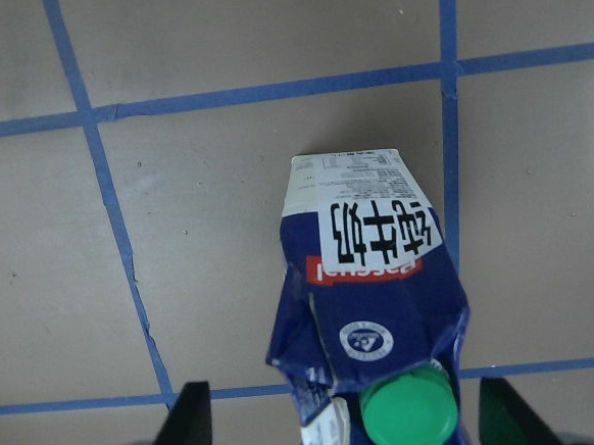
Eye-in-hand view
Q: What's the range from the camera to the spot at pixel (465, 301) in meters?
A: About 0.154m
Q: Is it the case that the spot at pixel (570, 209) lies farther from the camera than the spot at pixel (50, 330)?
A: No
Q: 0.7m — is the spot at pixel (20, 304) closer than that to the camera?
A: Yes
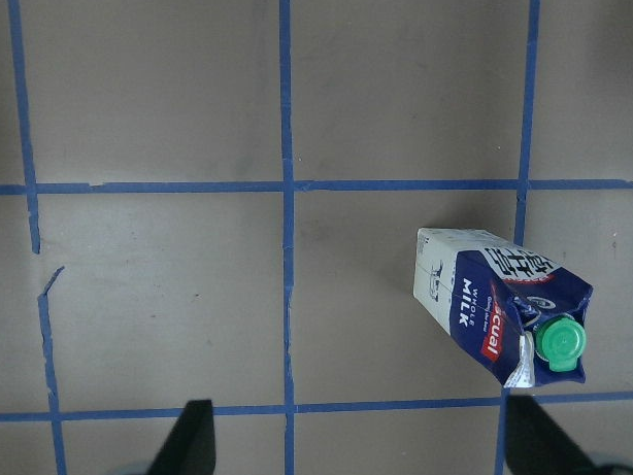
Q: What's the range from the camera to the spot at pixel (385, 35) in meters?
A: About 0.450m
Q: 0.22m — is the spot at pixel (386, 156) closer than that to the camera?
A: No
